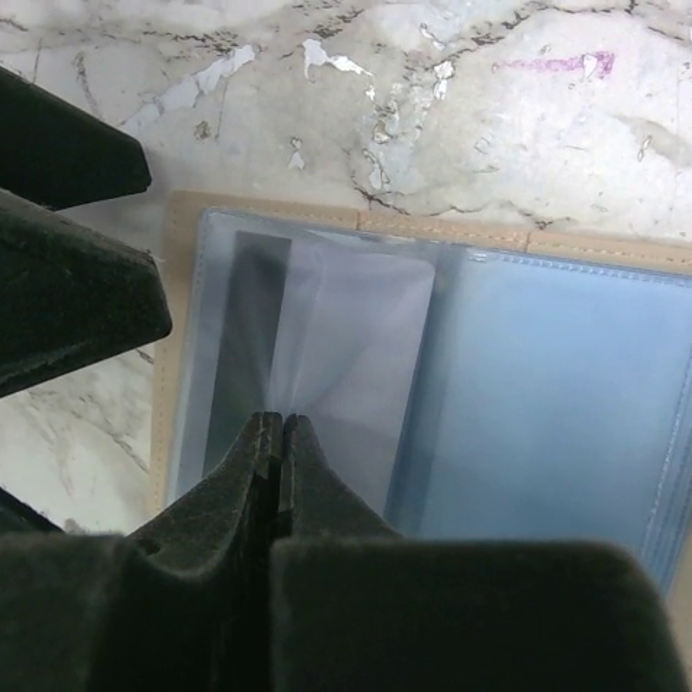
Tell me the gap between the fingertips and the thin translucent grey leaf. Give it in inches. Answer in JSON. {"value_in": 1.1}
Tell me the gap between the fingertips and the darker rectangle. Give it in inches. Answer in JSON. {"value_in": 1.1}
